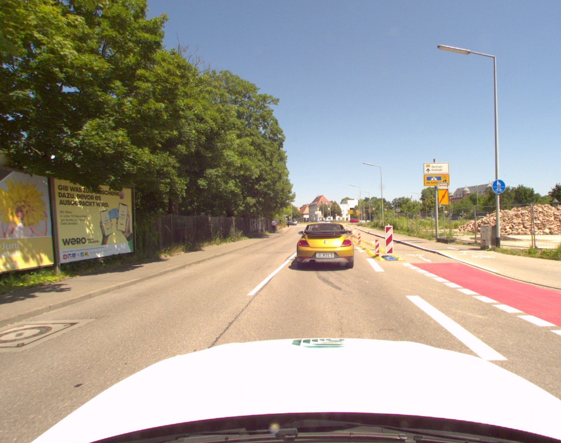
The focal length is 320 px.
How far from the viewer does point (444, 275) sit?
27.8 ft

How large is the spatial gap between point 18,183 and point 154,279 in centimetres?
423

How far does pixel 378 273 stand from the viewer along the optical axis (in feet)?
29.8

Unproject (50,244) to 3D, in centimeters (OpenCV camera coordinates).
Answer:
(-656, 65, 1014)

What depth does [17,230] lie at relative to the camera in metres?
9.20

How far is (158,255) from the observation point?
1461 centimetres

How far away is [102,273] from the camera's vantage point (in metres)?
10.6

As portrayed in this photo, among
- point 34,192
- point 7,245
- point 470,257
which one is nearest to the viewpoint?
point 7,245

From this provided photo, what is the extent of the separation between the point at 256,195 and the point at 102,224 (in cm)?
2037

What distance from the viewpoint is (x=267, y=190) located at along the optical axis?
2823 centimetres

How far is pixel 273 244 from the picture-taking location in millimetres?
23116

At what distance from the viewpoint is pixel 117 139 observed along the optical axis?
9.17m

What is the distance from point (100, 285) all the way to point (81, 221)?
12.5ft

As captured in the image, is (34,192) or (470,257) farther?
(470,257)

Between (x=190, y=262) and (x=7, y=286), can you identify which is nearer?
(x=7, y=286)

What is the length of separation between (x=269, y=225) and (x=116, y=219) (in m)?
35.8

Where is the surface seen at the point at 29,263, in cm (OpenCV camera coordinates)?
(-665, 111, 948)

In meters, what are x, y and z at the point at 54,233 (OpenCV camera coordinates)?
(-6.55, 0.34, 10.29)

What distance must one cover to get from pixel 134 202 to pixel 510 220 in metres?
26.4

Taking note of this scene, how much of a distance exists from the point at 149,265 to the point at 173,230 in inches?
217

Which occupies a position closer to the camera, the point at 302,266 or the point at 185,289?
the point at 185,289

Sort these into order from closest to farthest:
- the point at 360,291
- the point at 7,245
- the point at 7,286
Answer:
1. the point at 360,291
2. the point at 7,286
3. the point at 7,245

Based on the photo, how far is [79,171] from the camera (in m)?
9.97
